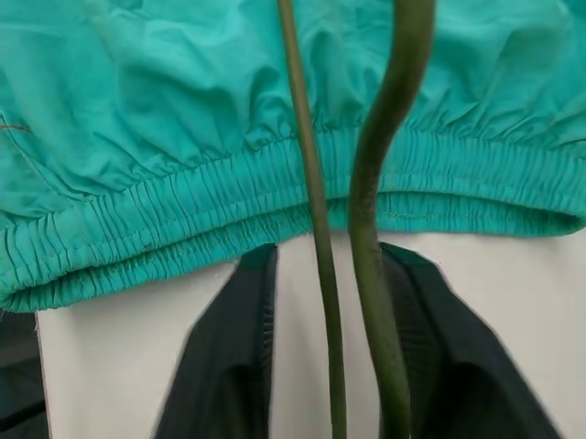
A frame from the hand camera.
The camera depth at the spot at pixel <431, 171> is 12.7cm.
Along the camera's viewing axis, the spot at pixel <287, 89> is 10.7cm out.
The camera depth at the spot at pixel <123, 171> is 11.2cm.
The spot at pixel <431, 171> lies at a distance from the spot at pixel <137, 229> of about 10.1cm.
Measured in 3D, the distance from the spot at pixel <424, 230> to the spot at pixel <123, 171> is 10.8cm.
The estimated depth of the spot at pixel <387, 250> from the camera is 8.0cm.
